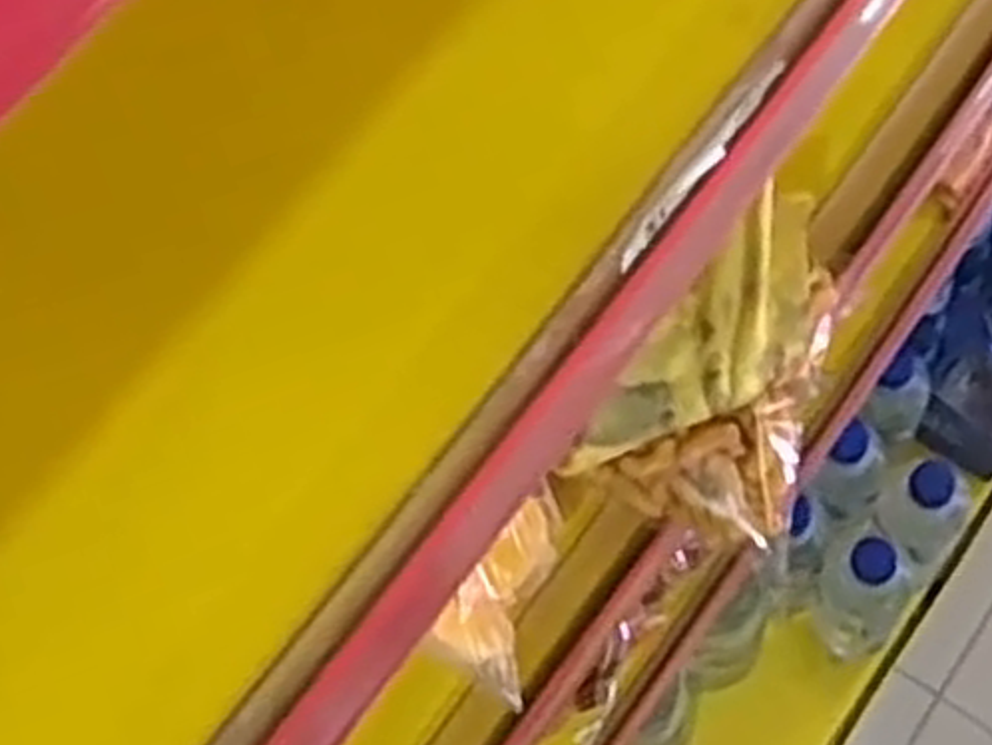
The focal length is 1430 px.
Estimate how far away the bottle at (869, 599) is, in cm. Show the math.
Edge pixels: (901, 548), (826, 646)
Real size ≈ 9.3 cm
Size in the image = √((901 − 826)² + (646 − 548)²) = 123 px
Distance from the camera = focal length × real size / size in the image = 1430 × 9.3 / 123 = 108.1 cm
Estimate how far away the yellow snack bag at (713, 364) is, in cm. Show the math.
Edge pixels: (809, 197), (618, 493)
Real size ≈ 13.5 cm
Size in the image = √((809 − 618)² + (493 − 197)²) = 352 px
Distance from the camera = focal length × real size / size in the image = 1430 × 13.5 / 352 = 54.8 cm
